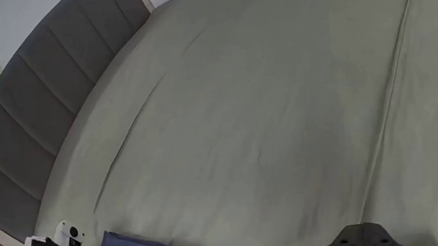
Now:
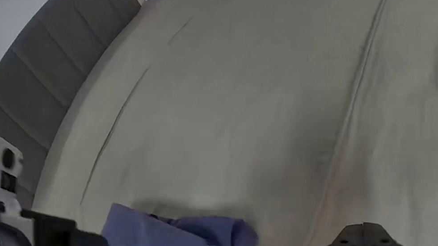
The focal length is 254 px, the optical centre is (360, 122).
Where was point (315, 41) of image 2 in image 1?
[340, 55]
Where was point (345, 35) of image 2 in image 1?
[369, 49]
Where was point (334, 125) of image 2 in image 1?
[366, 141]
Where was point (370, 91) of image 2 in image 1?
[400, 107]
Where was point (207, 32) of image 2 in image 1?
[223, 42]
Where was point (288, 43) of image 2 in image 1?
[312, 56]
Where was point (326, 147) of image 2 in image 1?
[359, 163]
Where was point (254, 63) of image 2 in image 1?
[277, 76]
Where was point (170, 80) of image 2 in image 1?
[187, 91]
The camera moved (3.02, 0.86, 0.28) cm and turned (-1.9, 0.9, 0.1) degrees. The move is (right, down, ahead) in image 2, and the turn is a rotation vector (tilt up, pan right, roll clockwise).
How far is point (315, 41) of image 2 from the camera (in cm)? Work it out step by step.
Match in image 1: (340, 55)
Lens distortion: small
With the camera's turn undone = (340, 55) rotated by (1.9, -0.9, -0.1) degrees = (336, 46)
Parallax in x = 336 - 315 = 21 px
Pixels from centre = 336 - 360 = -24 px
Depth = (focal length × move right - pixels from centre × move ahead) / parallax = (254 × 3.02 - (-24) × 0.28) / 21 = (767.08 - (-6.72)) / 21 = 773.8 / 21 = 36.8 cm
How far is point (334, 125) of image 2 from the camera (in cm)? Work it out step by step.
Match in image 1: (366, 141)
Lens distortion: small
With the camera's turn undone = (366, 141) rotated by (1.9, -0.9, -0.1) degrees = (362, 133)
Parallax in x = 362 - 334 = 28 px
Pixels from centre = 362 - 360 = 2 px
Depth = (focal length × move right - pixels from centre × move ahead) / parallax = (254 × 3.02 - 2 × 0.28) / 28 = (767.08 - 0.56) / 28 = 766.52 / 28 = 27.4 cm
